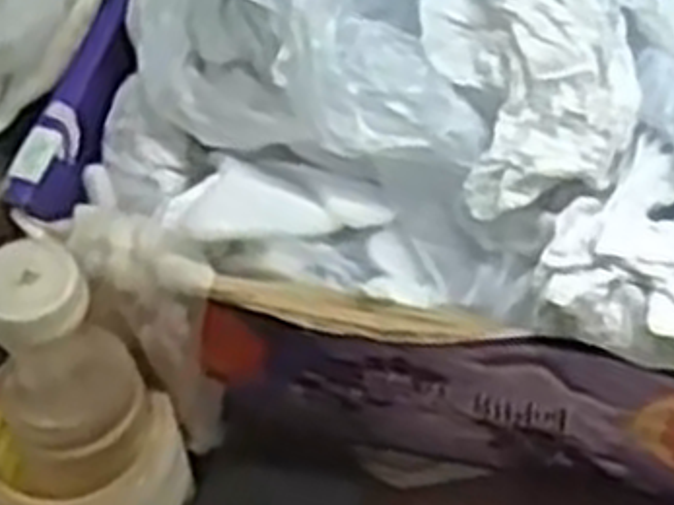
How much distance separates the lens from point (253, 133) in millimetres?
684

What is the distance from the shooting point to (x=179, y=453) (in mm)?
694

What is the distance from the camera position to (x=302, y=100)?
628 mm

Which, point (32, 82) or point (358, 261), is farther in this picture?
point (32, 82)

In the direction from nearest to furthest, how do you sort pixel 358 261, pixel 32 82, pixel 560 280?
pixel 560 280, pixel 358 261, pixel 32 82

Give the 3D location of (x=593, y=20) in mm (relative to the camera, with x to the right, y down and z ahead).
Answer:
(111, -101, 650)

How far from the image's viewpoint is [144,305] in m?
0.648

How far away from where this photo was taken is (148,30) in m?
0.692

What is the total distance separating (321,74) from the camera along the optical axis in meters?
0.620

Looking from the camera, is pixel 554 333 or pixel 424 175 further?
pixel 424 175

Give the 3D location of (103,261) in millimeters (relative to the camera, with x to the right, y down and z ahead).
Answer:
(-95, 3, 642)

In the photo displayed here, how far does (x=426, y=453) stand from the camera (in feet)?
2.344

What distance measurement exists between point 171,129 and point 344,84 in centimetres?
9.8

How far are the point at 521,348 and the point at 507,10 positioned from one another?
14.3cm

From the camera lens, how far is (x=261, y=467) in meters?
0.722

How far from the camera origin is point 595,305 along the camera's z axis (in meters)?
0.582

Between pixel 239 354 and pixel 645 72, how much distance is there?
222mm

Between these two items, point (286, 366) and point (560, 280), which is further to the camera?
point (286, 366)

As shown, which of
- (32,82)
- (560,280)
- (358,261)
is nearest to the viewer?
(560,280)

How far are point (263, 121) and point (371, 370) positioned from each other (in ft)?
0.396

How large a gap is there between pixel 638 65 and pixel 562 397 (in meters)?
0.151

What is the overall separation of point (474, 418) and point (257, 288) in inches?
4.85

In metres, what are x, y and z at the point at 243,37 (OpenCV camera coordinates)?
(-0.041, -0.095, 0.678)
